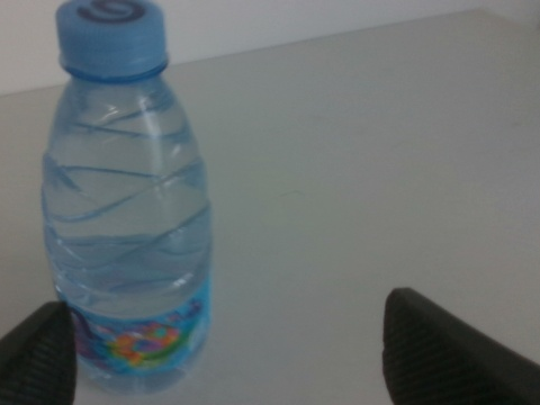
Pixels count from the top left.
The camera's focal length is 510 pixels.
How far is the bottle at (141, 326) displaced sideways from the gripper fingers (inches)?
Left: 1.4 inches
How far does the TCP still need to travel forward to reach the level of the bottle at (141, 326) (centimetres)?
8.8 centimetres
